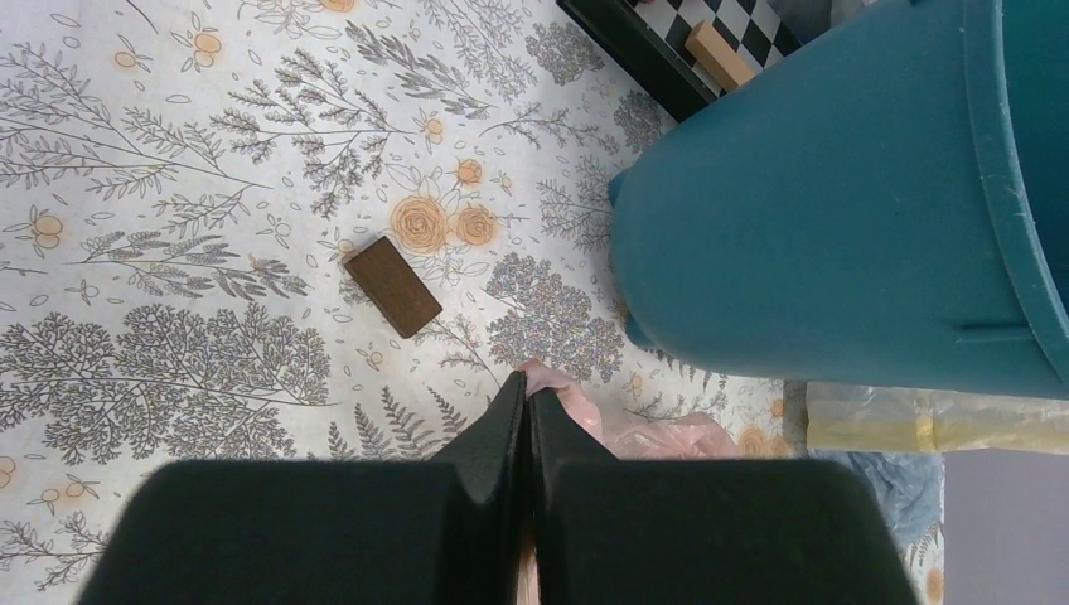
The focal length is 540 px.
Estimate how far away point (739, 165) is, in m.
0.302
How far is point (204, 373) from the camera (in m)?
0.292
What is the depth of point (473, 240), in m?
0.382
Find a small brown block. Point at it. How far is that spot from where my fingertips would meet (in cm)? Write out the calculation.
Where the fingertips would meet: pixel (529, 376), depth ≈ 14.9 cm
Small brown block: pixel (380, 271), depth ≈ 33.1 cm
Ahead = object depth - fingertip depth = 33.1 - 14.9 = 18.2 cm
Right of the fingertips ≈ -9.4 cm
Down from the fingertips ≈ -4.1 cm
Total distance = sqrt(ahead^2 + right^2 + down^2) = sqrt(18.2^2 + (-9.4)^2 + (-4.1)^2) = 20.9 cm
